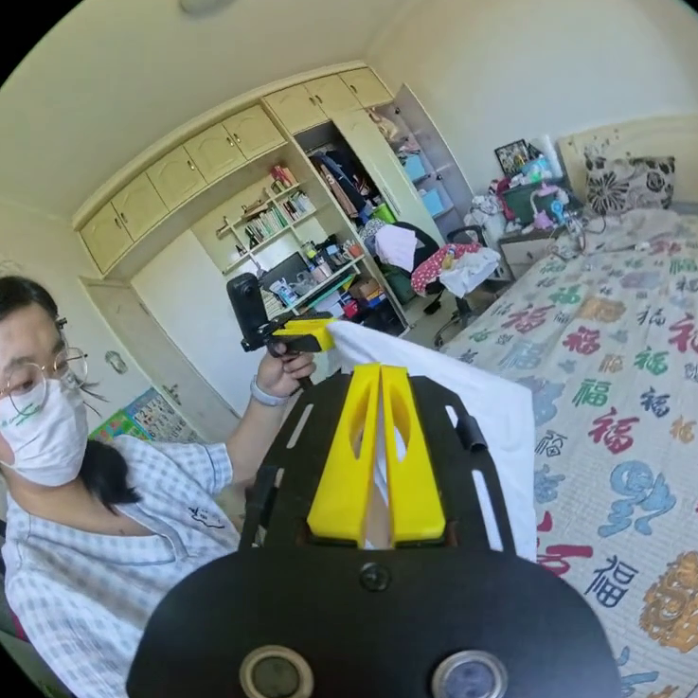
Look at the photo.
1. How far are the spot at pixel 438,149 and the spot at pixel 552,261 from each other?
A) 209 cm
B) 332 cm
A
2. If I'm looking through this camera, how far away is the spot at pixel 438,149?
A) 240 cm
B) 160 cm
A
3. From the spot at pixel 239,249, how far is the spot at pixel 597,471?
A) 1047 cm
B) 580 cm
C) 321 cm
C
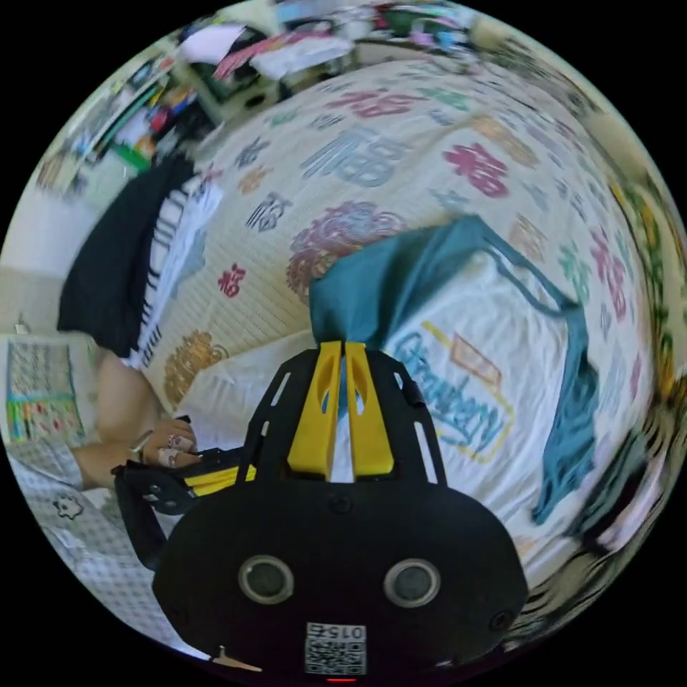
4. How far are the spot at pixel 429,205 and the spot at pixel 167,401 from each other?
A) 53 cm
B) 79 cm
A
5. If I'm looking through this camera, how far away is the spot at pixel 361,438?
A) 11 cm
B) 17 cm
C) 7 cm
C
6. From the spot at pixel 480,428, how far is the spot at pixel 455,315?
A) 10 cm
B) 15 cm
B
